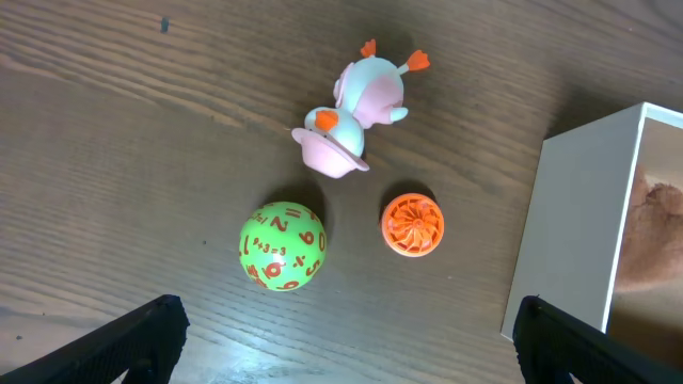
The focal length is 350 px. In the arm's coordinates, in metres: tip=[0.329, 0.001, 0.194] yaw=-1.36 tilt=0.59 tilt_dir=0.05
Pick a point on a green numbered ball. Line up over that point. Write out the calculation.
Green numbered ball: at (283, 239)
Spot straight below the gripper: (318, 267)
Error right in the image ≈ -0.024 m
Error up in the image ≈ 0.020 m
Image right, in the arm's axes = (cos(yaw), sin(yaw)) = (cos(-1.36), sin(-1.36)) = (0.209, -0.978)
Image up, in the arm's axes = (-sin(yaw), cos(yaw)) = (0.978, 0.209)
Move = error right × image right + error up × image up = -0.024 × (0.209, -0.978) + 0.020 × (0.978, 0.209) = (0.015, 0.028) m
New position = tip + move = (0.329, 0.001) + (0.015, 0.028) = (0.344, 0.029) m
Length of the move = √(0.015² + 0.028²) = 0.032 m
Lined up to begin with (within 0.02 m)? 0.032 ≥ 0.02, so no
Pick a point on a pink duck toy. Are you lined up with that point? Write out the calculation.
Pink duck toy: at (368, 85)
Spot straight below the gripper: (318, 267)
Error right in the image ≈ 0.035 m
Error up in the image ≈ 0.137 m
Image right, in the arm's axes = (cos(yaw), sin(yaw)) = (cos(-1.36), sin(-1.36)) = (0.209, -0.978)
Image up, in the arm's axes = (-sin(yaw), cos(yaw)) = (0.978, 0.209)
Move = error right × image right + error up × image up = 0.035 × (0.209, -0.978) + 0.137 × (0.978, 0.209) = (0.141, -0.006) m
New position = tip + move = (0.329, 0.001) + (0.141, -0.006) = (0.470, -0.005) m
Length of the move = √(0.141² + (-0.006)²) = 0.141 m
Lined up (within 0.02 m)? 0.141 ≥ 0.02, so no
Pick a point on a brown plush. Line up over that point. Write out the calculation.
Brown plush: at (651, 259)
Spot straight below the gripper: (318, 267)
Error right in the image ≈ 0.259 m
Error up in the image ≈ 0.006 m
Image right, in the arm's axes = (cos(yaw), sin(yaw)) = (cos(-1.36), sin(-1.36)) = (0.209, -0.978)
Image up, in the arm's axes = (-sin(yaw), cos(yaw)) = (0.978, 0.209)
Move = error right × image right + error up × image up = 0.259 × (0.209, -0.978) + 0.006 × (0.978, 0.209) = (0.060, -0.252) m
New position = tip + move = (0.329, 0.001) + (0.060, -0.252) = (0.389, -0.251) m
Length of the move = √(0.060² + (-0.252)²) = 0.259 m
Lined up to begin with (within 0.02 m)? 0.259 ≥ 0.02, so no
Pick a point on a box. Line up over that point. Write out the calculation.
Box: at (566, 271)
Spot straight below the gripper: (318, 267)
Error right in the image ≈ 0.178 m
Error up in the image ≈ -0.002 m
Image right, in the arm's axes = (cos(yaw), sin(yaw)) = (cos(-1.36), sin(-1.36)) = (0.209, -0.978)
Image up, in the arm's axes = (-sin(yaw), cos(yaw)) = (0.978, 0.209)
Move = error right × image right + error up × image up = 0.178 × (0.209, -0.978) + (-0.002) × (0.978, 0.209) = (0.035, -0.175) m
New position = tip + move = (0.329, 0.001) + (0.035, -0.175) = (0.364, -0.174) m
Length of the move = √(0.035² + (-0.175)²) = 0.178 m
Lined up to begin with (within 0.02 m)? 0.178 ≥ 0.02, so no
